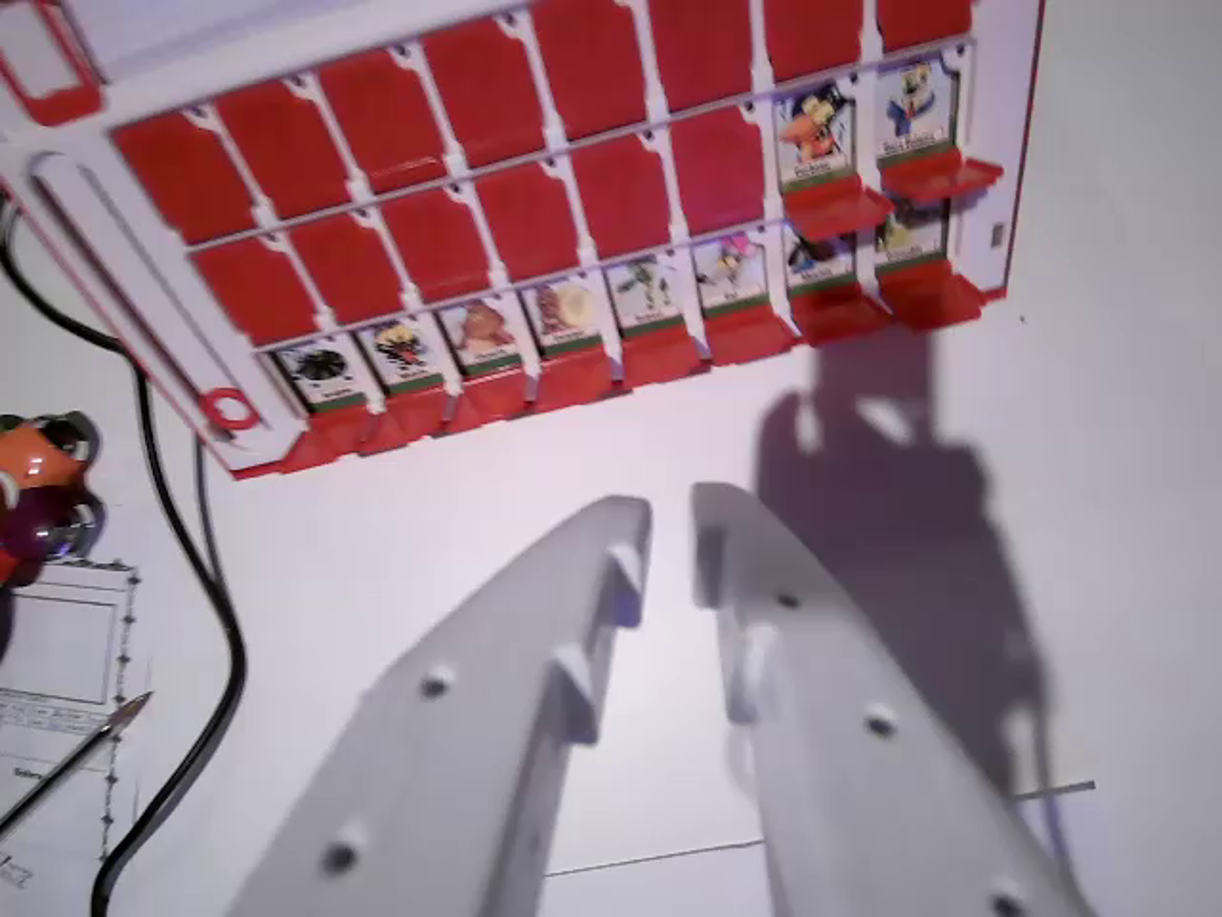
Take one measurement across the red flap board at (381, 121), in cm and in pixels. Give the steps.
Actual size ~ 2.6 cm
Opposite edges: (346, 136), (427, 103)
Size in the image = sqrt((427 - 346)**2 + (136 - 103)**2) = 87 px
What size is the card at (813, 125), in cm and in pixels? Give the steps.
Actual size ~ 2.8 cm
Opposite edges: (811, 89), (818, 183)
Size in the image = sqrt((818 - 811)**2 + (183 - 89)**2) = 94 px
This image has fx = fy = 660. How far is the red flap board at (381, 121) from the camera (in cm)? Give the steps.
Depth = focal length * actual size / size in the image = 660 * 2.6 / 87 = 19.7 cm
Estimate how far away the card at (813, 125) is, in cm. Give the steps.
Depth = focal length * actual size / size in the image = 660 * 2.8 / 94 = 19.7 cm
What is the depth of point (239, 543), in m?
0.275
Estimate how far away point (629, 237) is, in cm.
21.8
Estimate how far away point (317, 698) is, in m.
0.264
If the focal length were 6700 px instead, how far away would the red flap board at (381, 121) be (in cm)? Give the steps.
Depth = focal length * actual size / size in the image = 6700 * 2.6 / 87 = 200.2 cm
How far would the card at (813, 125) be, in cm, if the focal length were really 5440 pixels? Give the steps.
Depth = focal length * actual size / size in the image = 5440 * 2.8 / 94 = 162.0 cm
